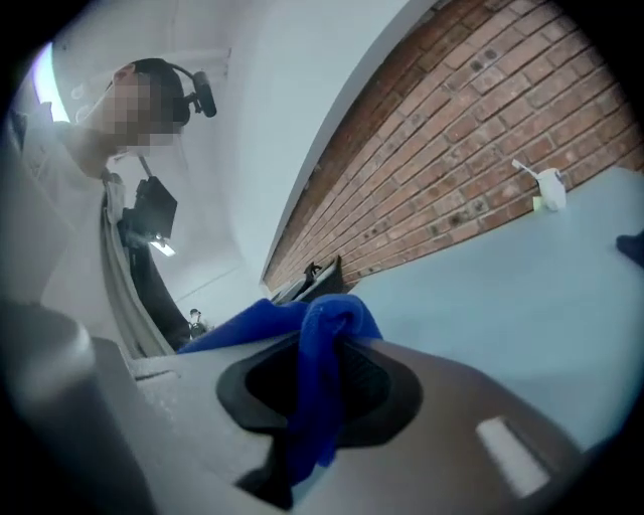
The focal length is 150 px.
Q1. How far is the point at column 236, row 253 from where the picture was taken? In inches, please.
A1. Its depth is about 145.4 inches.

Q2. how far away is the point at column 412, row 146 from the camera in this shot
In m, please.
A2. It's roughly 0.430 meters from the lens.

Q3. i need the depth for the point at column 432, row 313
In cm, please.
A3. It's 30.5 centimeters away.

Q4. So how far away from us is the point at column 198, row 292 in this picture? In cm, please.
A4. The point at column 198, row 292 sits about 305.0 centimeters away.

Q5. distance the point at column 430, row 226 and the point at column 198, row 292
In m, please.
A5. Around 4.365 meters, point to point.

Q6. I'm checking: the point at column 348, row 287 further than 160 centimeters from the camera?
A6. No.

